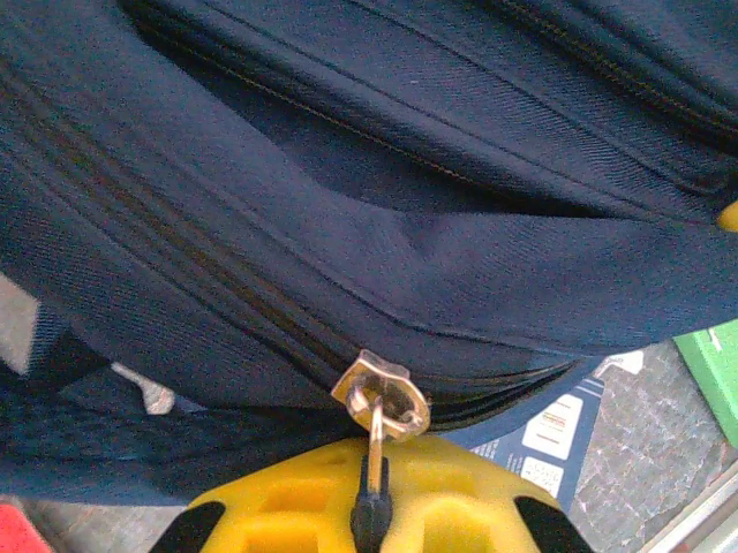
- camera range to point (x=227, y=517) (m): 0.060
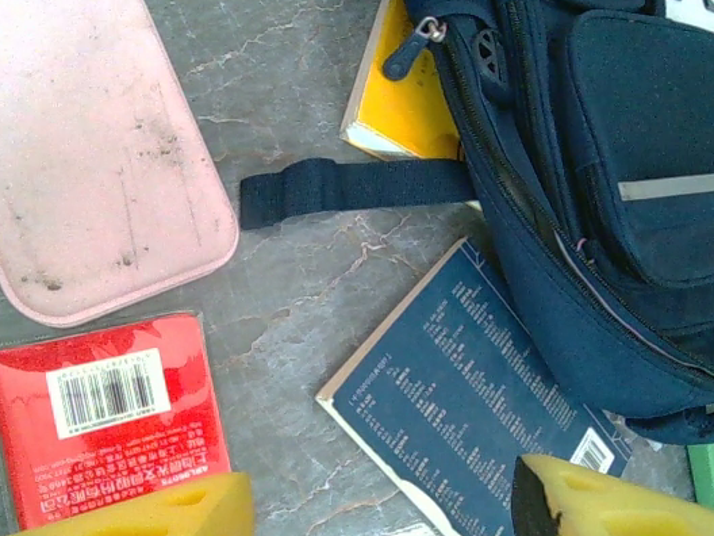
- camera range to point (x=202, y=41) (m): 0.265
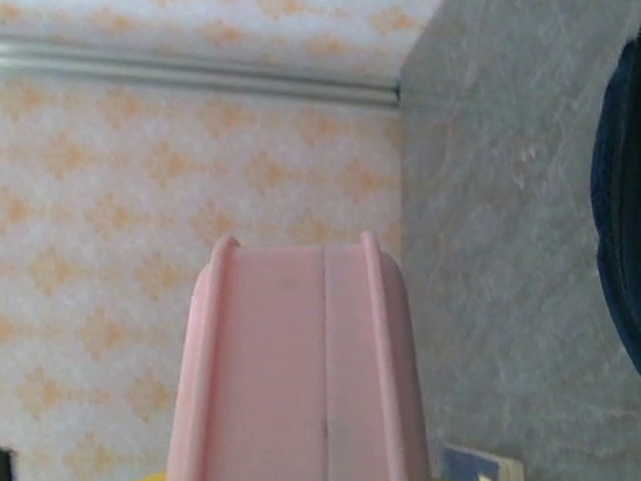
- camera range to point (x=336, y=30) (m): 0.742
